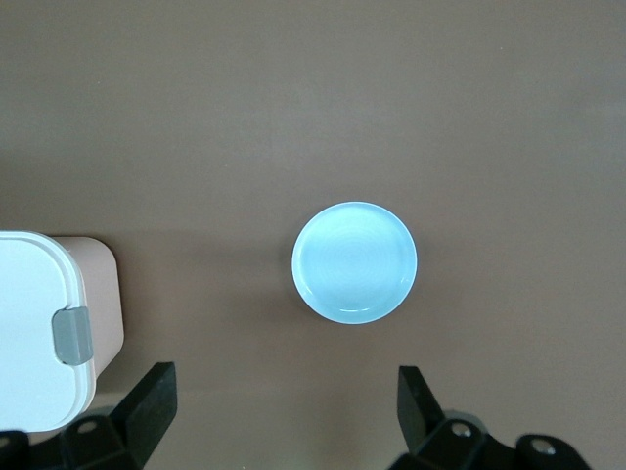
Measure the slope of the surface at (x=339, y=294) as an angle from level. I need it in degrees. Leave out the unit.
3
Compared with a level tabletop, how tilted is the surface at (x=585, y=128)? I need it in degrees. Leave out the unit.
0
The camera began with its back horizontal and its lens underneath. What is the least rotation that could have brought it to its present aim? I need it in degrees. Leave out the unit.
8
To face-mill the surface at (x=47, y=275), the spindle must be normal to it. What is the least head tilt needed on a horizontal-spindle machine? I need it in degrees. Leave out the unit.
86
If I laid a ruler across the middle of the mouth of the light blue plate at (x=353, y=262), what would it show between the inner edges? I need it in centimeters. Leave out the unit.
17.2
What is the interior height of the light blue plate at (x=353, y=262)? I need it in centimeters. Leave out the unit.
1.4
